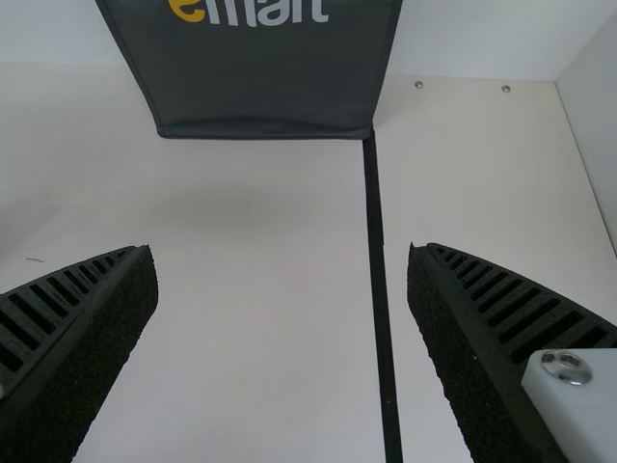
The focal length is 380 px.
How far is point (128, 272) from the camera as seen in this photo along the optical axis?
99 millimetres

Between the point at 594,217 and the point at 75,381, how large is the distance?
2.017 feet

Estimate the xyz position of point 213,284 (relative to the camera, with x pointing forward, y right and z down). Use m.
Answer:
(0.442, -0.112, 0.062)

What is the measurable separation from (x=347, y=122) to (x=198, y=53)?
210 mm

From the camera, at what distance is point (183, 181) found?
1.633 ft

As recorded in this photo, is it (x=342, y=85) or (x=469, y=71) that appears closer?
(x=342, y=85)

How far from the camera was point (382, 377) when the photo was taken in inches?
16.06

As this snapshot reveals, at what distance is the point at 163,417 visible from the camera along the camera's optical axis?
0.381 meters

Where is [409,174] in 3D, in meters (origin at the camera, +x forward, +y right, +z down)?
(0.520, 0.137, -0.078)

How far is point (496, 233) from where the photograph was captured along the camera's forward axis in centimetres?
48.9

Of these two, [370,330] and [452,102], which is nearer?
[370,330]

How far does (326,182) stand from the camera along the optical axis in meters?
0.508

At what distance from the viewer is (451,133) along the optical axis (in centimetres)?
55.4

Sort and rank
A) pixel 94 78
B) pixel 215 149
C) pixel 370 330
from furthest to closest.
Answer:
pixel 94 78
pixel 215 149
pixel 370 330

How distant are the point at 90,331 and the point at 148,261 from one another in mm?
35

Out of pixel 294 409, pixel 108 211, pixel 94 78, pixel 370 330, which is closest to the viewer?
pixel 294 409

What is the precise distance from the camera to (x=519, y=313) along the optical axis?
8.0 centimetres

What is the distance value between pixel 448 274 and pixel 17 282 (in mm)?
507

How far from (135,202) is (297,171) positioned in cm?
21.3

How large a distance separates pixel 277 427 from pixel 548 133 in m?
0.555

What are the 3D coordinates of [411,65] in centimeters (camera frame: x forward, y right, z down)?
(58.4, 15.8, -25.7)

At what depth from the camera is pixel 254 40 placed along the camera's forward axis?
379 mm

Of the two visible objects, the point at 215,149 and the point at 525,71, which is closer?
the point at 215,149
